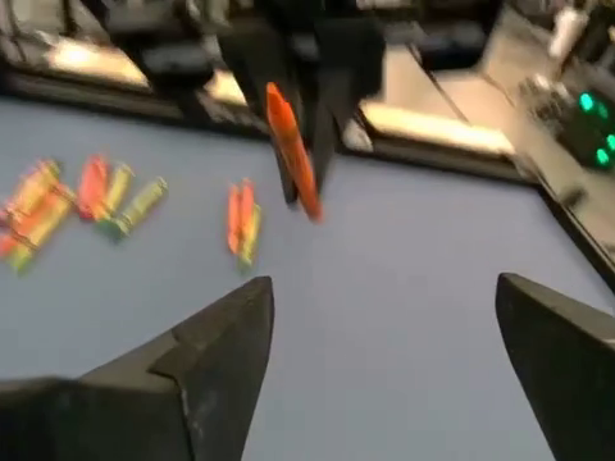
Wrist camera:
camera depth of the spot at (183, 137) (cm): 50
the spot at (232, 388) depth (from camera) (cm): 8
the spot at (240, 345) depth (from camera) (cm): 8
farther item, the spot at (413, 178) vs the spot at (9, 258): spot at (413, 178)
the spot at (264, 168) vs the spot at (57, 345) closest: spot at (57, 345)
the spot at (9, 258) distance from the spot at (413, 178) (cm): 44
